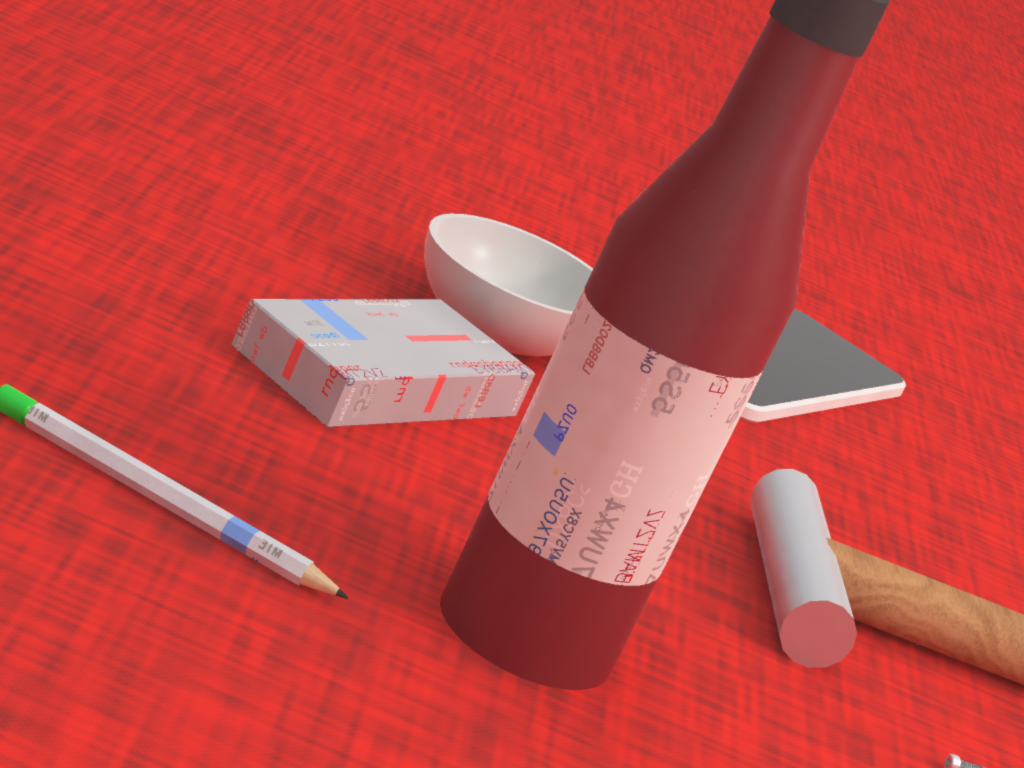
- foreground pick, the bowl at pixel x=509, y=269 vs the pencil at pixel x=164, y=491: the pencil
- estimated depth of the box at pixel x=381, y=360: 34 inches
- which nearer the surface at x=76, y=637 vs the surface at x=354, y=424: the surface at x=76, y=637
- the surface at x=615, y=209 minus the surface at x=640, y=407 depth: 21 inches
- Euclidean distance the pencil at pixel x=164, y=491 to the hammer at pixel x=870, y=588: 11 inches
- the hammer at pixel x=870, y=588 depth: 34 inches
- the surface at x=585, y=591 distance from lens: 28 inches
